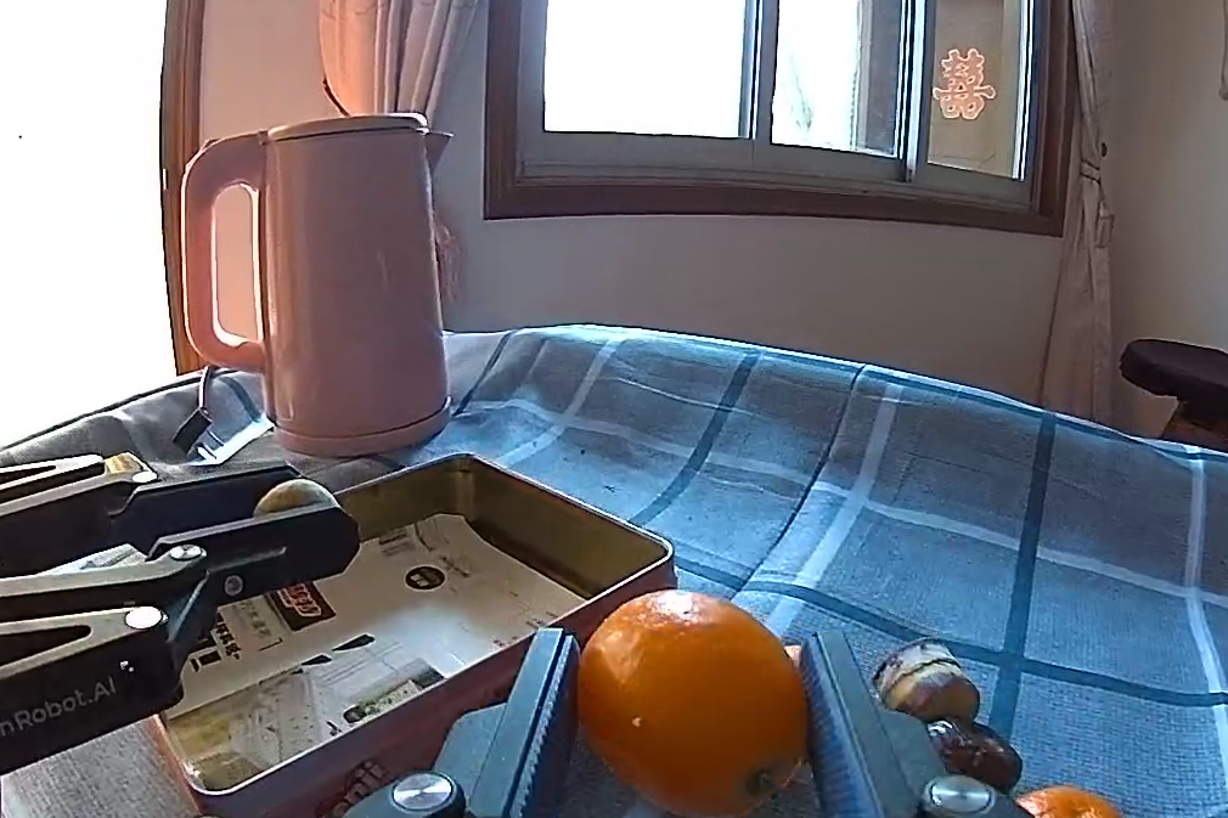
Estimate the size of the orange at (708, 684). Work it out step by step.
Real span ≈ 3.3 cm
Opposite edges: (623, 783), (762, 623)
Span in the image = sqrt((762 - 623)^2 + (783 - 623)^2) = 212 px
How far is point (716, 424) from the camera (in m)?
0.489
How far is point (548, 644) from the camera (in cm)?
11.3
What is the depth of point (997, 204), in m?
1.988
